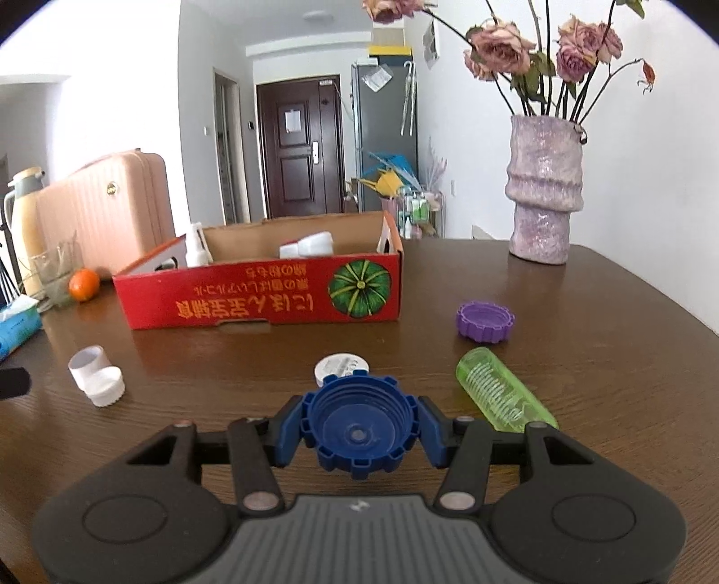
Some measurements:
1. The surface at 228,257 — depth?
52.1 cm.
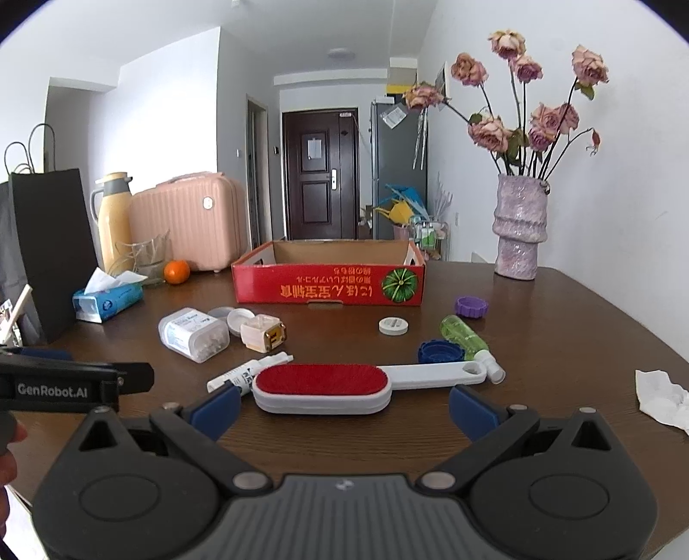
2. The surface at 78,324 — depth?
47.5 cm.
